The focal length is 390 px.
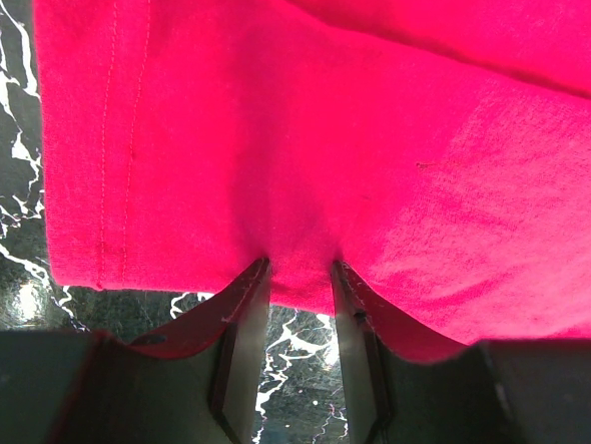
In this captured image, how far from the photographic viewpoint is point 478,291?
0.525 feet

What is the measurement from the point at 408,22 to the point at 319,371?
162 mm

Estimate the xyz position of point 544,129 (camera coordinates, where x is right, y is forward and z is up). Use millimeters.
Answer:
(78, 120, 29)

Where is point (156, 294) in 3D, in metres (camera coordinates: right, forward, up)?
(-0.056, 0.159, -0.029)

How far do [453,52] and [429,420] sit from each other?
97mm

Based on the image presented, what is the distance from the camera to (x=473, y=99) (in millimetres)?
113

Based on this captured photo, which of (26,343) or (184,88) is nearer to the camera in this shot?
(26,343)

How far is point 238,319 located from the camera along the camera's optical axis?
8.6 cm

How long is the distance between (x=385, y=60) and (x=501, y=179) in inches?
2.33

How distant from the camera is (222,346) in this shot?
7.1 centimetres

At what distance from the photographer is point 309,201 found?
0.13 meters

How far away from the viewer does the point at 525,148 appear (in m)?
0.12

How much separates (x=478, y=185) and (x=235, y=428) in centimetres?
10.5

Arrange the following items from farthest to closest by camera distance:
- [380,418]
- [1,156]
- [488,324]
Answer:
[488,324], [1,156], [380,418]

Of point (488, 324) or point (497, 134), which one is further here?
point (488, 324)

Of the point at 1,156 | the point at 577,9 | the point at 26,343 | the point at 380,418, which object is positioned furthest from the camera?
the point at 1,156

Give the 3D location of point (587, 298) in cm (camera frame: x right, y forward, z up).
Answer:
(12.7, 16.5, -3.3)

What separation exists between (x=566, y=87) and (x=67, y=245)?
0.549ft

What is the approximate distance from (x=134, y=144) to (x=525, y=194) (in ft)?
0.43

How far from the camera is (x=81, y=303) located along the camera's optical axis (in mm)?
161

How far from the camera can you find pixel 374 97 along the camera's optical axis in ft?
0.37

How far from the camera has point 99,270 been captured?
14.2 centimetres

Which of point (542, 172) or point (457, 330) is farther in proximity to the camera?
point (457, 330)
